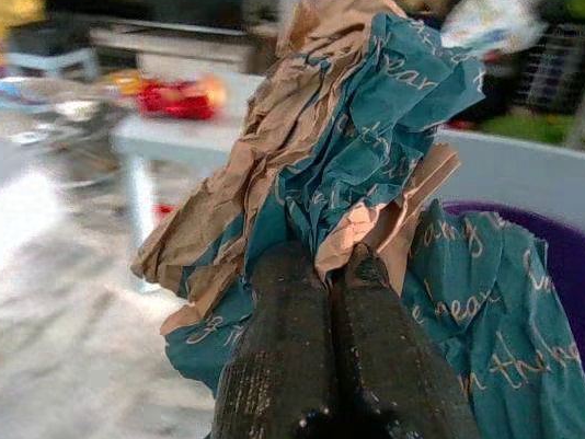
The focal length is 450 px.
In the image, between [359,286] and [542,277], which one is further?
[542,277]

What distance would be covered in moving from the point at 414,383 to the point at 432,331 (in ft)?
0.18

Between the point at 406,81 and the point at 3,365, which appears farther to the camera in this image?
the point at 3,365

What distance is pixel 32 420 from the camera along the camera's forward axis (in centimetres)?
87.2

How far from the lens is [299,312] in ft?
0.23

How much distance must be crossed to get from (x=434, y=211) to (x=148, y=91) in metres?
0.96

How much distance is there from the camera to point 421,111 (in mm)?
118

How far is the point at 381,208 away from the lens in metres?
0.10

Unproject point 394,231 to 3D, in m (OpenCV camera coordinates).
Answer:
(0.024, 0.003, 0.105)

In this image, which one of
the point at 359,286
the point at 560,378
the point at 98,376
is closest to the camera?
the point at 359,286

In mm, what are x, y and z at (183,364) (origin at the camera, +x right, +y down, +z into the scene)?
(-28, 38, 114)

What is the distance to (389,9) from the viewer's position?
139 millimetres

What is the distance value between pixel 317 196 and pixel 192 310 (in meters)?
0.05

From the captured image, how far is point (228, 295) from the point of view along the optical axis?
11.9 centimetres

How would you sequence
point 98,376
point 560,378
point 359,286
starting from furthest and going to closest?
point 98,376
point 560,378
point 359,286

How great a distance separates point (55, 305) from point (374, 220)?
1.21m

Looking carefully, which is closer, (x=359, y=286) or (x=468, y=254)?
(x=359, y=286)

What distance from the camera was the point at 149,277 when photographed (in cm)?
13.0

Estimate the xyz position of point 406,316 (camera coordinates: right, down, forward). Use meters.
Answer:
(0.018, 0.016, 0.070)

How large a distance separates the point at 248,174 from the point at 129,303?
3.647 feet

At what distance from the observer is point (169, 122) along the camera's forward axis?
0.99 meters

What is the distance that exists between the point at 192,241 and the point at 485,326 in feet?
0.26

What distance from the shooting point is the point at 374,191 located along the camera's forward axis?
0.10 metres
